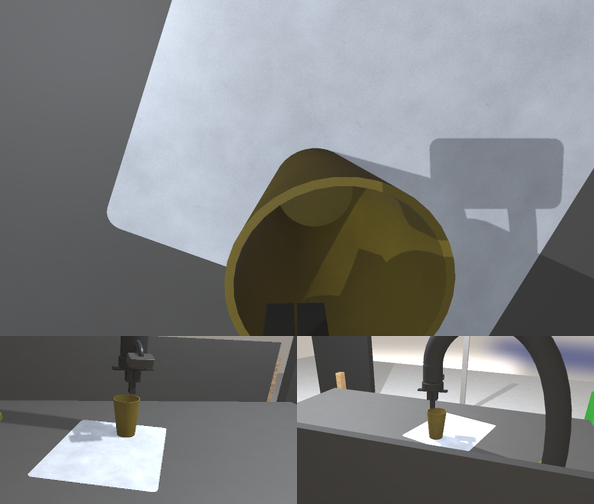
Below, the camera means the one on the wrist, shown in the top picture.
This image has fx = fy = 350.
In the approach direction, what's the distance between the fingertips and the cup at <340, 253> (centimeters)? The cup at <340, 253>: 8.6 cm.
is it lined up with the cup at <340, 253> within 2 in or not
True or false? True
